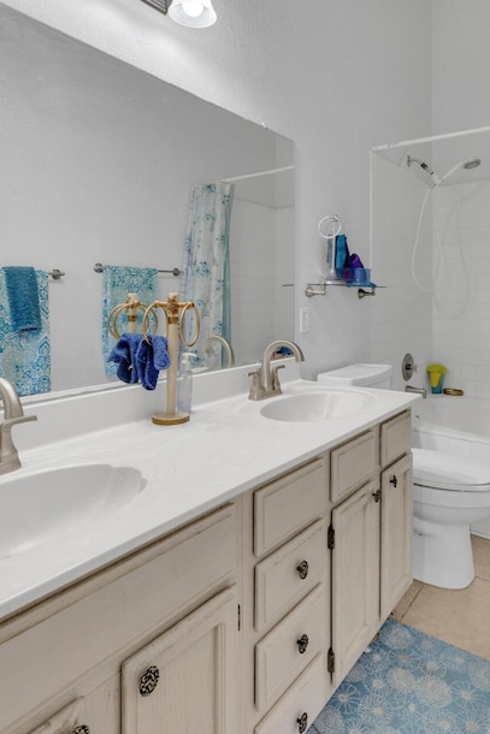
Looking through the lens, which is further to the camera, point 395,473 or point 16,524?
point 395,473

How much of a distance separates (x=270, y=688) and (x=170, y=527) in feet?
1.89

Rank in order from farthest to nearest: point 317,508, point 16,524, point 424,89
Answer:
point 424,89 > point 317,508 > point 16,524

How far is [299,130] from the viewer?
187 cm

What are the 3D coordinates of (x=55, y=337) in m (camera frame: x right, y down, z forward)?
(-0.44, -0.08, 1.23)

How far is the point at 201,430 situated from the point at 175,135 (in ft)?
2.80

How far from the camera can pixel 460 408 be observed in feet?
9.74

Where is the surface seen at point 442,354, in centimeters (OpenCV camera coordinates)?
(132, -10, 317)

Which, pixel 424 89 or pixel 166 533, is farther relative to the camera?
pixel 424 89

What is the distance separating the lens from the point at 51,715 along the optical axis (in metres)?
0.73

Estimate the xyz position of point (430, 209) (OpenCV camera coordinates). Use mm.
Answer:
(1235, -1049, 3034)

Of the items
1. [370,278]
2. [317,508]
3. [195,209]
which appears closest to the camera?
[317,508]

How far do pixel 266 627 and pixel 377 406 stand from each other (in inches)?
26.2

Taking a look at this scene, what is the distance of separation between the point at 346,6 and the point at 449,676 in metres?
2.65

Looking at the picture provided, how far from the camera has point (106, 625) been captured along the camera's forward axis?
0.78 m

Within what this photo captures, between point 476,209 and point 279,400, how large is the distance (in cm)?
217

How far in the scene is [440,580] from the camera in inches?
78.0

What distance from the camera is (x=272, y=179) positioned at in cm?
178

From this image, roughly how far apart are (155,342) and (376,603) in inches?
40.1

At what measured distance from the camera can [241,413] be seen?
1.47m

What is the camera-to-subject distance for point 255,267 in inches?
69.0

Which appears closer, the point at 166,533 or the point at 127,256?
the point at 166,533

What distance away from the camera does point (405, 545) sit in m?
1.72
